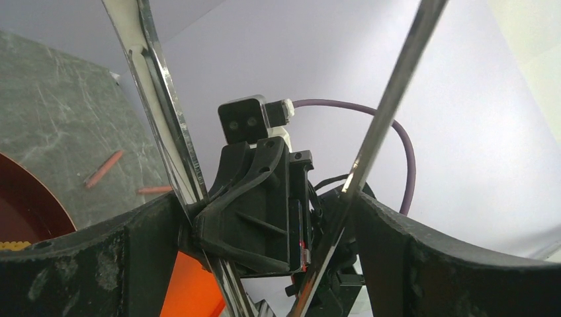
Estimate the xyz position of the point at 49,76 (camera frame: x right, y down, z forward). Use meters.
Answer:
(-0.401, -0.145, 0.492)

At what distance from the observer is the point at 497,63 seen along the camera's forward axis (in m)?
0.665

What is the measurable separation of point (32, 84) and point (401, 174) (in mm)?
748

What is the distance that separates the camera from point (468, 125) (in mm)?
678

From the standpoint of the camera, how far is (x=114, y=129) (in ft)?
1.912

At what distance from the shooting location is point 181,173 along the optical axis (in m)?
0.123

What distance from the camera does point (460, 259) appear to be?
63 millimetres

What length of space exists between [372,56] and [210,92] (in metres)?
0.411

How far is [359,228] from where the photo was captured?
0.134 metres

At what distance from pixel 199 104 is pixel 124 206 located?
0.341m

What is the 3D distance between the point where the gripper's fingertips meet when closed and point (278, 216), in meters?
0.051

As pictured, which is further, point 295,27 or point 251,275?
point 295,27

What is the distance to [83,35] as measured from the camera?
1.846 feet

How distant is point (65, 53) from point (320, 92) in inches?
21.79

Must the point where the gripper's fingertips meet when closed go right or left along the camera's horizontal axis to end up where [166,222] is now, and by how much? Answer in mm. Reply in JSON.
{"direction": "left", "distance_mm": 42}

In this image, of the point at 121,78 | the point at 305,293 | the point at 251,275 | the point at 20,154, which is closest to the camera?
the point at 305,293

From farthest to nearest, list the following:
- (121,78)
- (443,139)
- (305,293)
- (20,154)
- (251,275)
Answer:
(121,78) → (443,139) → (20,154) → (251,275) → (305,293)

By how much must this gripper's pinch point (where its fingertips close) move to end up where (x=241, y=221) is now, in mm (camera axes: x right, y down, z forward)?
(-15, 17, 12)

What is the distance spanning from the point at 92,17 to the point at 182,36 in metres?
0.225

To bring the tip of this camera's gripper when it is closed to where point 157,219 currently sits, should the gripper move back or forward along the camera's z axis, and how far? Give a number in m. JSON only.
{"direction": "back", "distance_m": 0.036}

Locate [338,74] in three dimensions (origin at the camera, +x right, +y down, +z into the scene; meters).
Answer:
(0.144, -0.211, 0.700)

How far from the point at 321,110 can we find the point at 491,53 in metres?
0.418

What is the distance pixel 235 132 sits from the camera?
265 millimetres

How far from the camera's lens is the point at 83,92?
1.816ft

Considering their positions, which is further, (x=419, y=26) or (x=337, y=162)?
(x=337, y=162)

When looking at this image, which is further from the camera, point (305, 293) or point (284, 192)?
point (284, 192)

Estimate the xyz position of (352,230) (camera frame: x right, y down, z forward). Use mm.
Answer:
(70, 68, 273)
